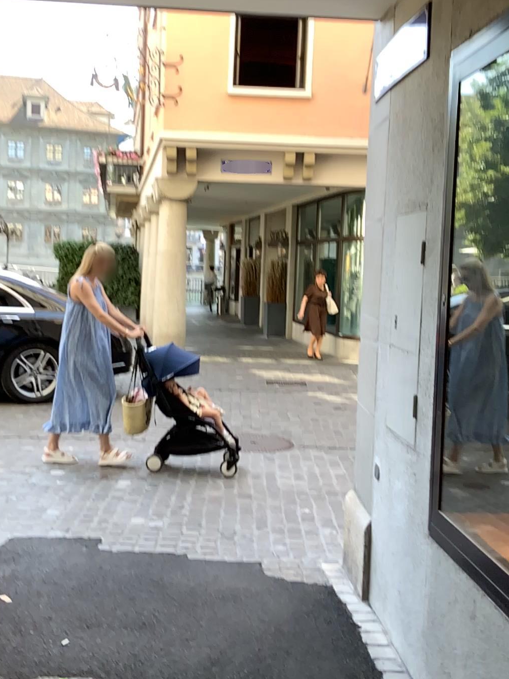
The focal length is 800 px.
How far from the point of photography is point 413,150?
3115 millimetres

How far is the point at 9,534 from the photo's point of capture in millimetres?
4358

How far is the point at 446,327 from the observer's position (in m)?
2.75

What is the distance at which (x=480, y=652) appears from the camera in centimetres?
236

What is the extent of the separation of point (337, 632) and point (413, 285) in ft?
4.65

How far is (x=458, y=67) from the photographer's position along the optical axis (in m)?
2.59

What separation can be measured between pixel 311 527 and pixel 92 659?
2.01 m

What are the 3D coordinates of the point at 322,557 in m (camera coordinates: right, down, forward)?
(0.35, 1.13, 4.27)

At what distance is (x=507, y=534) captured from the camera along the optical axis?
2536 mm

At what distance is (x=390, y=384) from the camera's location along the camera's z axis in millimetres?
3303

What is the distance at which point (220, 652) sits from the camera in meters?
3.09

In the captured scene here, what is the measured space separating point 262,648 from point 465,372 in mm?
1315

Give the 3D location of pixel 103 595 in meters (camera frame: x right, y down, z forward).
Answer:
(-0.66, 1.11, 3.55)

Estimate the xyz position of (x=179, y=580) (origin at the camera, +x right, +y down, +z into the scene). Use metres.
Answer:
(-0.35, 1.11, 3.77)

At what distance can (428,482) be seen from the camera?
289 cm
